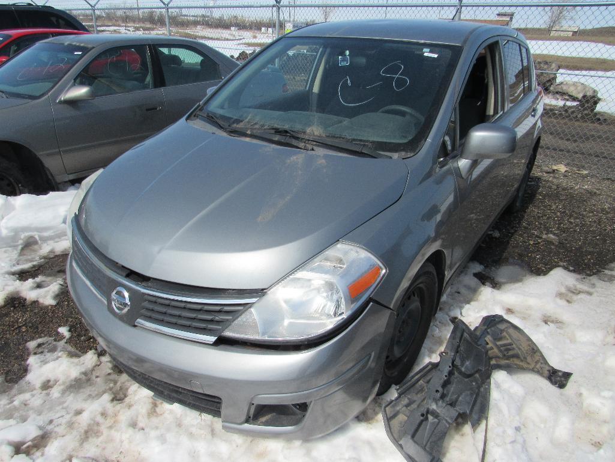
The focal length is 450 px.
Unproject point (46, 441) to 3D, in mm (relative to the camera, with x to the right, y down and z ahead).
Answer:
(-1166, 941, 2021)

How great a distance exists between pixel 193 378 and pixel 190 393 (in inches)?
6.3

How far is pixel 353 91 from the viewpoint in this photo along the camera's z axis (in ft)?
8.79

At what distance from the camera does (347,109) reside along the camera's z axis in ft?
8.52

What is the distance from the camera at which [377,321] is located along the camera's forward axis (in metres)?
1.79

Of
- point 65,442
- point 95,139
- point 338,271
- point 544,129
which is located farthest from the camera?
point 544,129

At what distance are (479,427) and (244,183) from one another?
1.57m

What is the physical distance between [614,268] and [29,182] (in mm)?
5306

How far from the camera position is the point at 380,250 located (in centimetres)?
182

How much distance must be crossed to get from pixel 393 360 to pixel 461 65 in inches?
65.4

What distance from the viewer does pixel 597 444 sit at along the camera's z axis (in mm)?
2109

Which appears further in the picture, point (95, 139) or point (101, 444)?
point (95, 139)

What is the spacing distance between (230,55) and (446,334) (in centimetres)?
1251

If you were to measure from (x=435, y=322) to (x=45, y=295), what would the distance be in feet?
8.46

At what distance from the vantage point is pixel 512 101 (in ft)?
11.3

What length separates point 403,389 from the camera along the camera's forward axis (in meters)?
2.09

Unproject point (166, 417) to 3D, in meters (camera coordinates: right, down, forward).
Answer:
(-0.67, 0.88, 2.15)

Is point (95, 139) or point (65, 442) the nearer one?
point (65, 442)

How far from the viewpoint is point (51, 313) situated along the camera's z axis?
2.88m

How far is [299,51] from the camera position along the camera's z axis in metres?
3.19

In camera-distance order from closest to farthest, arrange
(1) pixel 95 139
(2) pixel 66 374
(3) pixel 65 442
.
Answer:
1. (3) pixel 65 442
2. (2) pixel 66 374
3. (1) pixel 95 139

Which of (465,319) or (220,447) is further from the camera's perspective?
(465,319)

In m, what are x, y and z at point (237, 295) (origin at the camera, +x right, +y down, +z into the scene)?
(-0.26, 0.24, 1.68)
